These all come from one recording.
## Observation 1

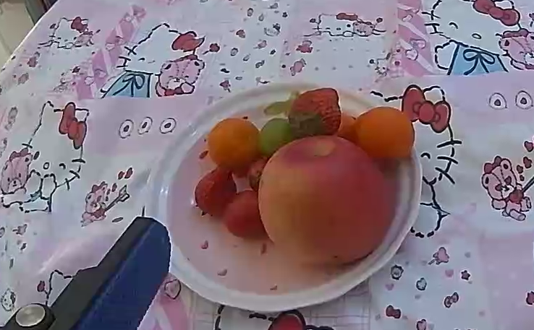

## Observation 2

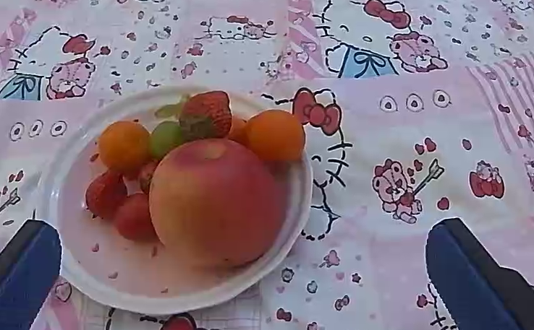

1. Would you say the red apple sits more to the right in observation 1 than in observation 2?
Yes.
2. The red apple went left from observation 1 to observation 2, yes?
Yes.
